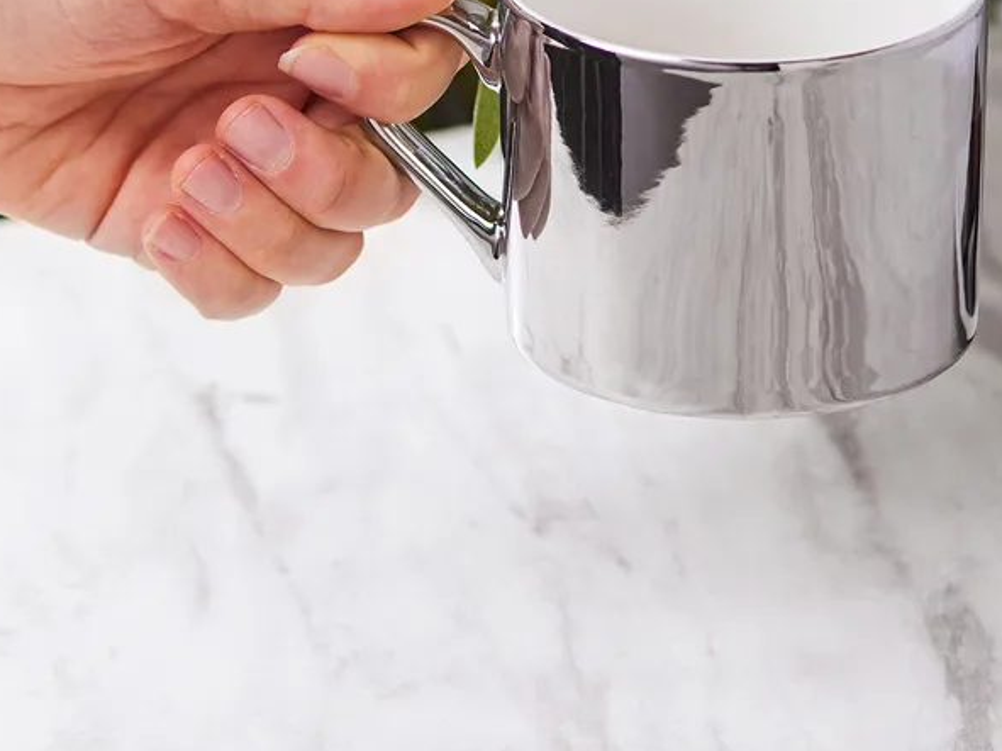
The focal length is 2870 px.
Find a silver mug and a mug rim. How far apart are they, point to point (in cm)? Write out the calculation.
Silver mug: pixel (731, 148), depth ≈ 50.2 cm
Mug rim: pixel (751, 66), depth ≈ 49.6 cm
Gap across the image ≈ 1.5 cm
Depth gap = 50.2 - 49.6 = 0.6 cm
Straight-line distance = √(gap across the image² + depth gap²) = √(1.5² + 0.6²) = 1.6 cm
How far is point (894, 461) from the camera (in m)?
0.61
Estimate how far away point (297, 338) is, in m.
0.65
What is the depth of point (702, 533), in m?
0.59
